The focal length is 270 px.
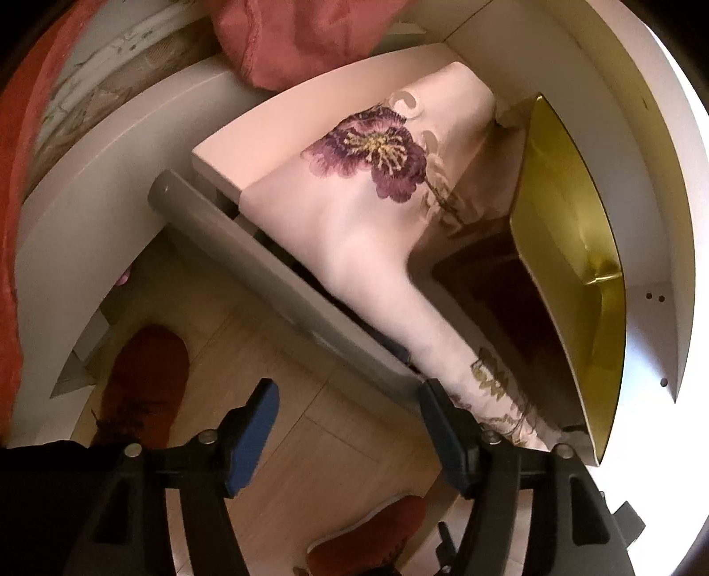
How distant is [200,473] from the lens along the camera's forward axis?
0.058m

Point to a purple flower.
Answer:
(399,176)

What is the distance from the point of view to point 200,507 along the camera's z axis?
0.046 meters

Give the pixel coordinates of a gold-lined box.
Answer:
[571,247]

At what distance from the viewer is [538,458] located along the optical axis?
0.245ft

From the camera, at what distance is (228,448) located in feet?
0.222
